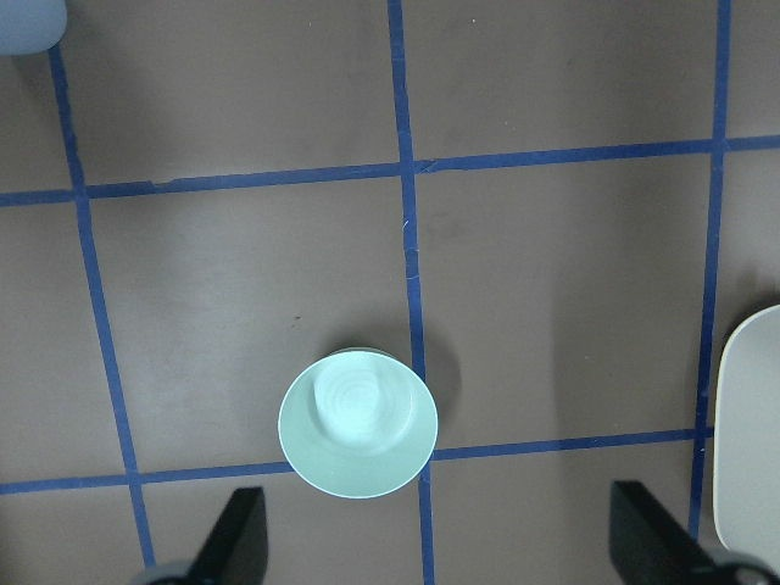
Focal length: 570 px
If the gripper moves 70cm in the direction it points, is it still short of the mint-green bowl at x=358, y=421, or not? True or false?
False
left or right of the gripper, the mint-green bowl?
Left
